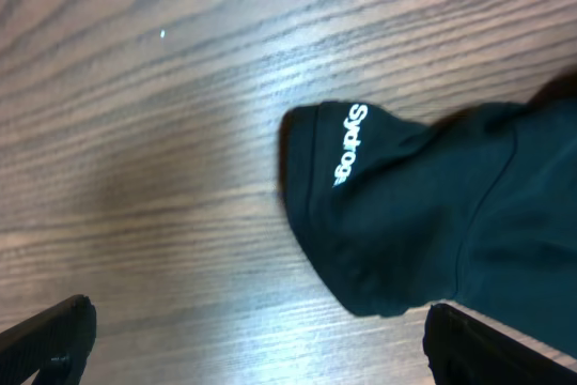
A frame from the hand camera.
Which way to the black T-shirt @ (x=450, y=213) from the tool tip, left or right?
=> right
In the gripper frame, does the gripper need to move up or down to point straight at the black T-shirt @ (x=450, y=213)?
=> down
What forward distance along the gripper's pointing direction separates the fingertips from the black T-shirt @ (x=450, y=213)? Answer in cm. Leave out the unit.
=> 12.2
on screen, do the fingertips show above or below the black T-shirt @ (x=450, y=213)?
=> below
